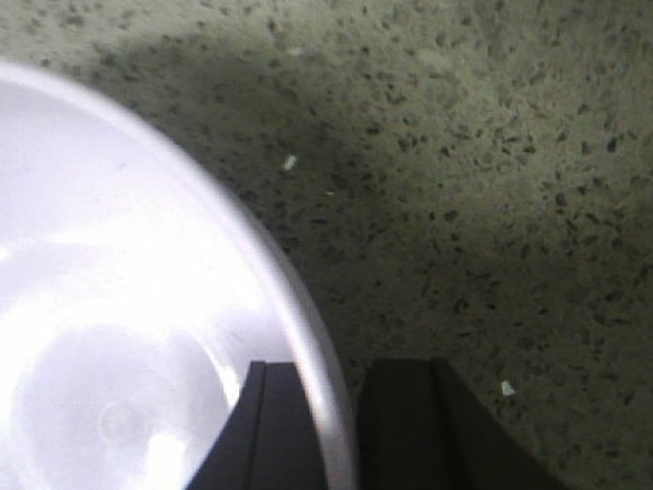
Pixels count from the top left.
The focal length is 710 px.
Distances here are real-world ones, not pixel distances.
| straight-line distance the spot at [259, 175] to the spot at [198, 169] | 47 millimetres |
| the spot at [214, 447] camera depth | 92 millimetres |
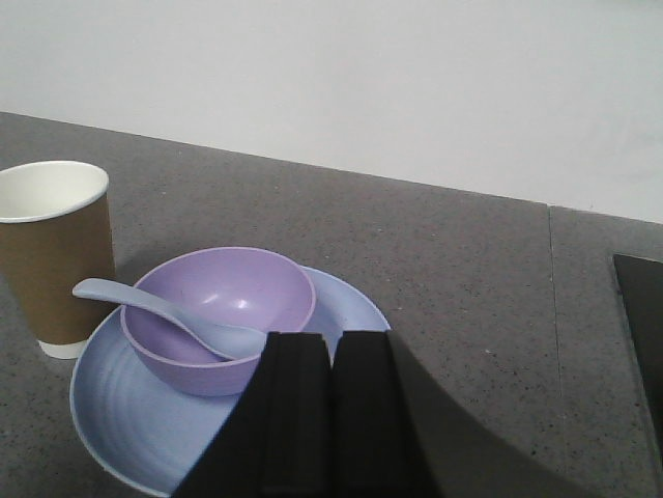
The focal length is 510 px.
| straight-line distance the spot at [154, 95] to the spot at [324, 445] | 765 millimetres |
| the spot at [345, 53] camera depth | 639 millimetres |
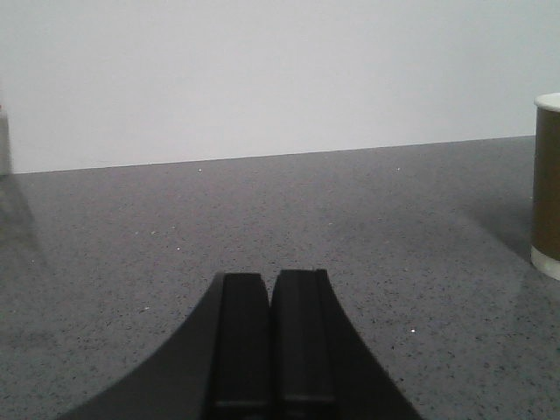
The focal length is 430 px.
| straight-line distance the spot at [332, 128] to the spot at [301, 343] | 640 millimetres |
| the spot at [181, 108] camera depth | 678 millimetres |
